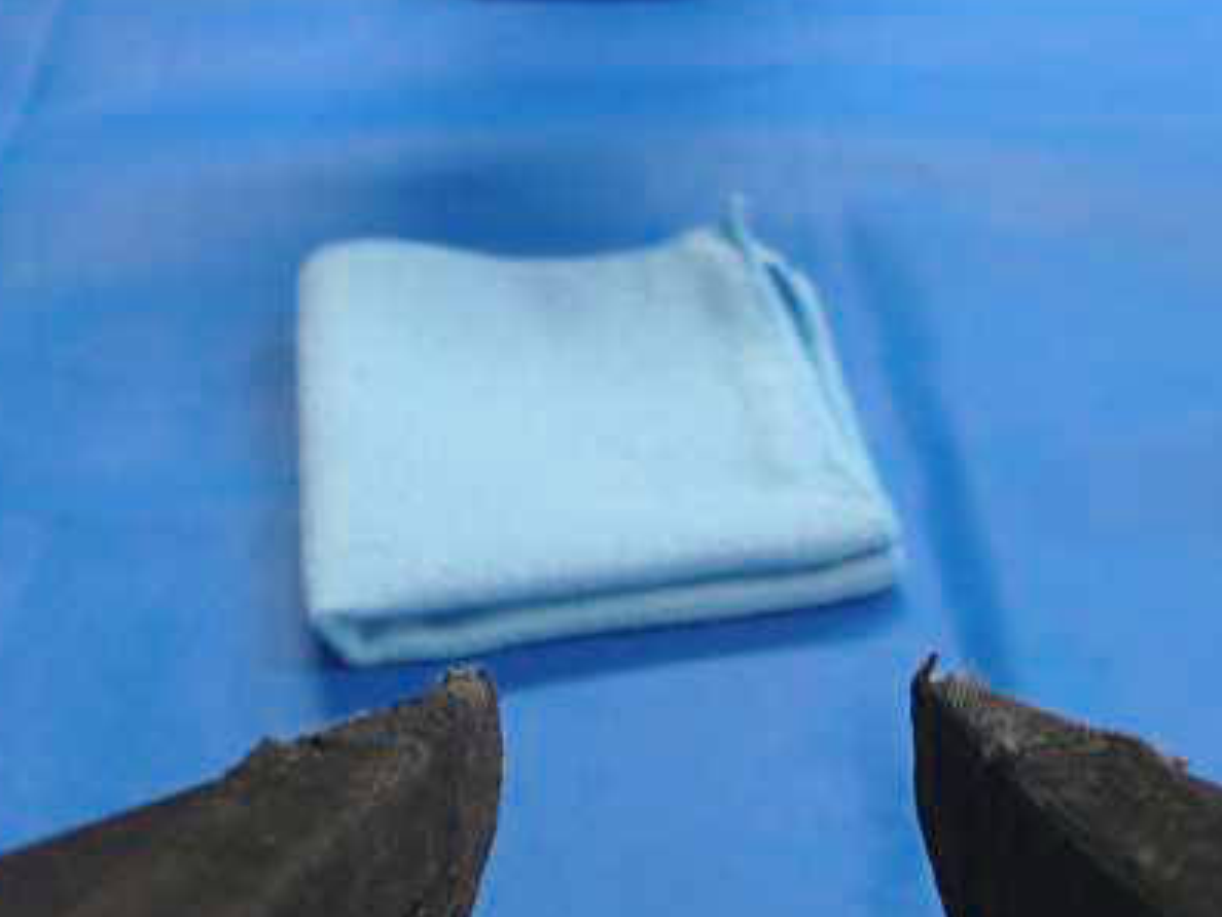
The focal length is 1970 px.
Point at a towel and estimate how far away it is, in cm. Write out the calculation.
Location: (587, 436)
Endpoints: (302, 459), (852, 407)
Span in pixels = √((852 - 302)² + (459 - 407)²) = 552 px
True span ≈ 14.4 cm
Distance = focal length × true span / span in pixels = 1970 × 14.4 / 552 = 51.4 cm
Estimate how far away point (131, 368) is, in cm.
55.3
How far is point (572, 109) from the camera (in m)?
0.652
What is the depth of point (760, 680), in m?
0.460
